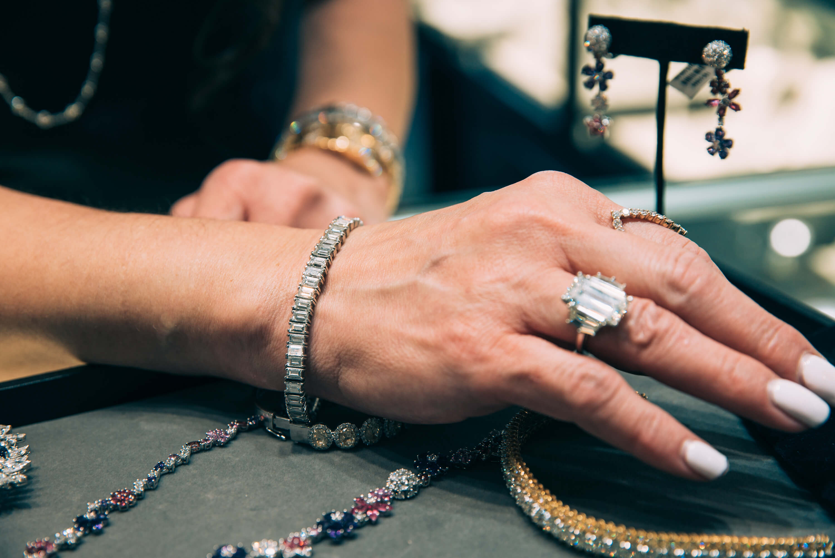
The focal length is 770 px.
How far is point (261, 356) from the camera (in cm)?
24.7
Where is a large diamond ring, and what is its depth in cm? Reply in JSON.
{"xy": [594, 304], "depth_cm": 20.8}
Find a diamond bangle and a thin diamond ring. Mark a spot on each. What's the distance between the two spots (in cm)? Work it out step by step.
Diamond bangle: pixel (306, 316), depth ≈ 23.7 cm
Thin diamond ring: pixel (645, 217), depth ≈ 23.7 cm
Gap across the image ≈ 10.9 cm
Depth gap = 23.7 − 23.7 = 0.0 cm
Total distance = √(gap across the image² + depth gap²) = √(10.9² + 0.0²) = 10.9 cm
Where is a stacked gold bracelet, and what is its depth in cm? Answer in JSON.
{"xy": [349, 142], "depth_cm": 42.1}
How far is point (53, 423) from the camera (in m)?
0.258
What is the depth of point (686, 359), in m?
0.206
